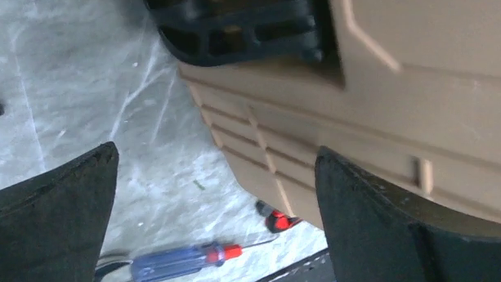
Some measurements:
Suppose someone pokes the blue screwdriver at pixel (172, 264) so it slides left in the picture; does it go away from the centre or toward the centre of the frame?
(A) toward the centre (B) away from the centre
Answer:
(B)
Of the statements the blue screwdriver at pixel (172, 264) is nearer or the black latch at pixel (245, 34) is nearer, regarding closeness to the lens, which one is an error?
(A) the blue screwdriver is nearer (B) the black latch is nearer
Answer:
(A)
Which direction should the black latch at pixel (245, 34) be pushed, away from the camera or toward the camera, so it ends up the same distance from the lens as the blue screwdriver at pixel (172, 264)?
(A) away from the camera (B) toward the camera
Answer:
(A)
